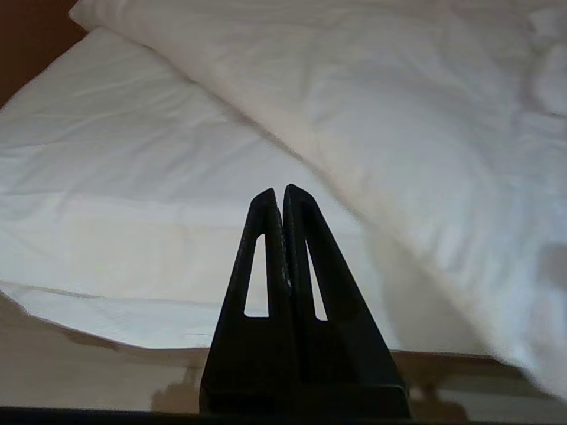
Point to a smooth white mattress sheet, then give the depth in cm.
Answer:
(104,176), 48.7 cm

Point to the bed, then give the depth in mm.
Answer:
[63,319], 594 mm

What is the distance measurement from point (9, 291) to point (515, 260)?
71.1 centimetres

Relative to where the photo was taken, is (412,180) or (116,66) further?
(116,66)

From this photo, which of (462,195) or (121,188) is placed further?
(121,188)

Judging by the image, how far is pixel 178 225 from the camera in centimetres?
47.7

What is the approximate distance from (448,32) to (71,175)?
2.206 ft

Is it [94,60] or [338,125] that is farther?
[94,60]

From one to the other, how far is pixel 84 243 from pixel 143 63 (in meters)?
0.380

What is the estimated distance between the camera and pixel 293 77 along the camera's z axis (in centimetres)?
48.7

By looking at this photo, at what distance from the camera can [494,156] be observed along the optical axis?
44.0cm

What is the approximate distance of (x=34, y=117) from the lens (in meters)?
0.562

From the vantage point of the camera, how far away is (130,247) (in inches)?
19.97

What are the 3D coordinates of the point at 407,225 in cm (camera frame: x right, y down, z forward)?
(12.3, 1.3, 40.2)

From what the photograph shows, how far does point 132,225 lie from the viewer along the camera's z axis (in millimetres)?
484

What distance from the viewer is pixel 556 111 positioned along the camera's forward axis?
52.9cm

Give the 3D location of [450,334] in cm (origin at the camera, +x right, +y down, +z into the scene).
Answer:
(22.8, 16.8, 55.1)

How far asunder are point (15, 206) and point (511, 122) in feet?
2.186

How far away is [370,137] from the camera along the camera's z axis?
1.379 ft
